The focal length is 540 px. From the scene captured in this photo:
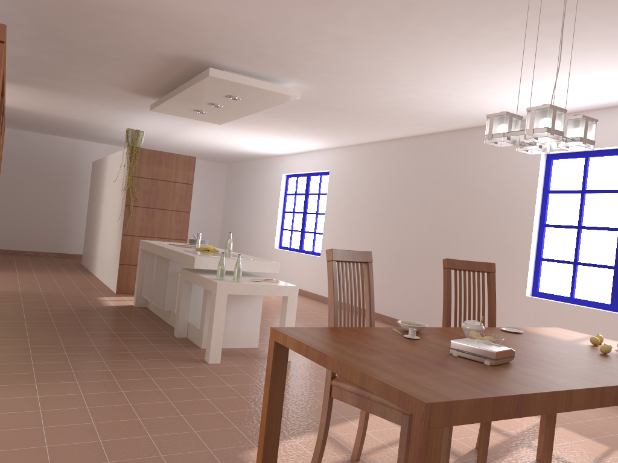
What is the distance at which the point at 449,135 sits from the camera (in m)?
6.44

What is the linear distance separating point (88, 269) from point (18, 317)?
458 cm

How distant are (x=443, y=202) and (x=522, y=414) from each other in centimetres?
509

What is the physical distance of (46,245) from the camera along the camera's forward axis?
36.1 feet

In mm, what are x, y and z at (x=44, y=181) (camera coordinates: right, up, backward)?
(-5403, 1029, -10928)

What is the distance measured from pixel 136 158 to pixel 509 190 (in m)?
4.73

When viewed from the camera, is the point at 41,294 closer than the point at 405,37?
No

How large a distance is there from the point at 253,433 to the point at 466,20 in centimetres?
271

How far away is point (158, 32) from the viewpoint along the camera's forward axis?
403 centimetres

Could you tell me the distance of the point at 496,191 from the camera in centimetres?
576

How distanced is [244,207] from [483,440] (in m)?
9.62

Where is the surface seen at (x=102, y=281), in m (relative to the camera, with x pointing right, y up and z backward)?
(-3.15, -0.77, -8.17)

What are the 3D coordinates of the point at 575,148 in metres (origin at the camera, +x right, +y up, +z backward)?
(1.10, 0.34, -2.22)

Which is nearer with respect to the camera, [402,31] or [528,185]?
[402,31]

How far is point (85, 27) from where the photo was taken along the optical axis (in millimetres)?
4100

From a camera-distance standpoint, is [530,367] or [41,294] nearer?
[530,367]

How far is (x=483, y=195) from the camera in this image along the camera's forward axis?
590cm

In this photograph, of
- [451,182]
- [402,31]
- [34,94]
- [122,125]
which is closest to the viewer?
[402,31]

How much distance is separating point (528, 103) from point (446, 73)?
1099 millimetres

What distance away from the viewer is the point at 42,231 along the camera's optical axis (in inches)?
431

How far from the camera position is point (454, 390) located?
4.83ft

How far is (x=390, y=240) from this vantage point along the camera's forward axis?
7.24 metres

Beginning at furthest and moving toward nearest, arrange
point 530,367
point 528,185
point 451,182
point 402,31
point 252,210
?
point 252,210 > point 451,182 > point 528,185 > point 402,31 > point 530,367
